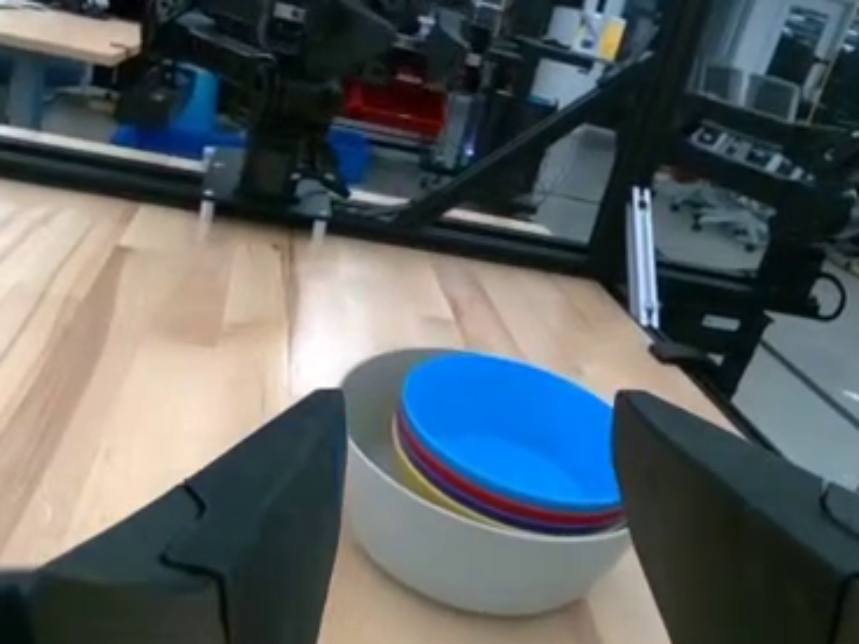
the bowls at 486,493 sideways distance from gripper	19 mm to the right
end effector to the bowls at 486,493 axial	173 mm
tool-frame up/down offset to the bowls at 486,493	129 mm down
